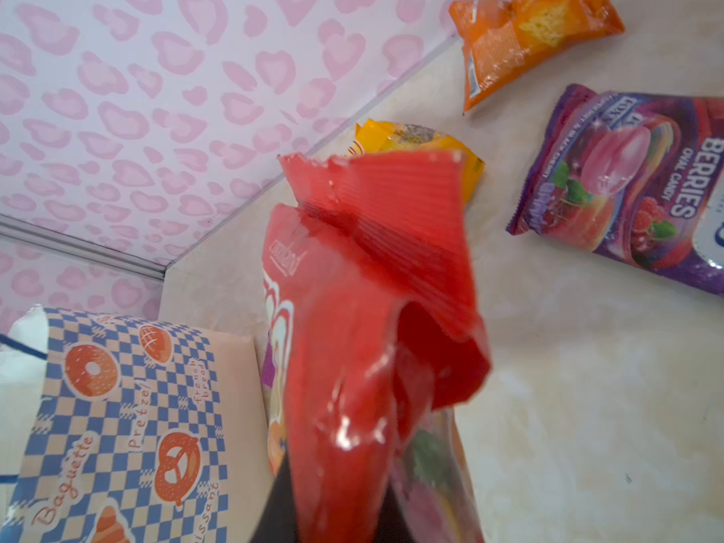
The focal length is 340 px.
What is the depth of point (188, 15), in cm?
43.1
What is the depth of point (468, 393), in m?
0.085
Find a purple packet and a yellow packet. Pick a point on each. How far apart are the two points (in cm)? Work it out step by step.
Purple packet: at (675, 184), depth ≈ 23.0 cm
Yellow packet: at (377, 136), depth ≈ 38.9 cm
Difference across the image ≈ 19.4 cm
Depth difference = 38.9 - 23.0 = 15.9 cm
Distance = √(difference across the image² + depth difference²) = √(19.4² + 15.9²) = 25.1 cm
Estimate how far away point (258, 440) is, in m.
0.405
